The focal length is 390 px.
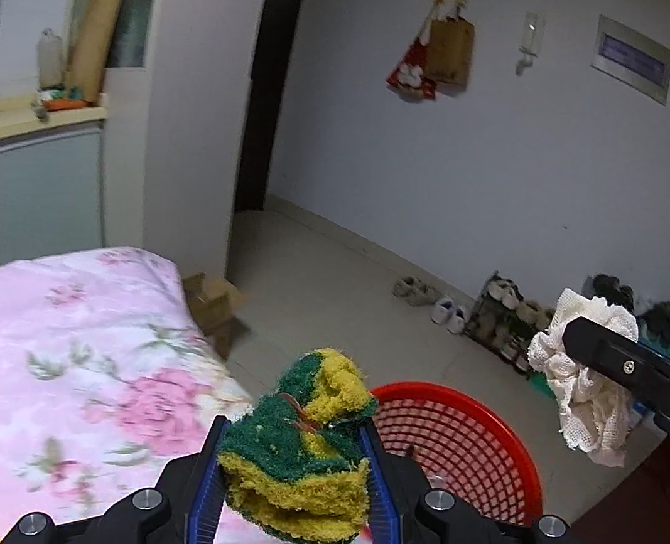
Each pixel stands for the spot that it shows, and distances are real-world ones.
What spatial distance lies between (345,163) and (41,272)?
1973 millimetres

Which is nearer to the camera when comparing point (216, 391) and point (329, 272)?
point (216, 391)

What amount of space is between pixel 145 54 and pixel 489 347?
5.641 feet

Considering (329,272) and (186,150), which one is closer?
(186,150)

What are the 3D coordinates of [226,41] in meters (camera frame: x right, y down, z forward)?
(-0.257, -0.622, 0.866)

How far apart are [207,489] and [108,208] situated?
1203mm

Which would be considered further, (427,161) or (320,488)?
(427,161)

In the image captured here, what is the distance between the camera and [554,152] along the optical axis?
150.0 cm

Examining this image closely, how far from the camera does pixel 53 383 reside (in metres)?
0.230

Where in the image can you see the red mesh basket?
[465,443]

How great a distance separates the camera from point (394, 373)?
4.579 feet

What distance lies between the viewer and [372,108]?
1973 mm

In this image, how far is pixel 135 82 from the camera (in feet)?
2.609

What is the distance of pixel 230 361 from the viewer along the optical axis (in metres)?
1.242

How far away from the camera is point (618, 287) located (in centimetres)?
131.2

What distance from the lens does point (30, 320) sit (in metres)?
0.277

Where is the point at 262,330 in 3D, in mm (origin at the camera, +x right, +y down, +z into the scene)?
(-273, 218, 1429)

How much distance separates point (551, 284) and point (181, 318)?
5.835 feet
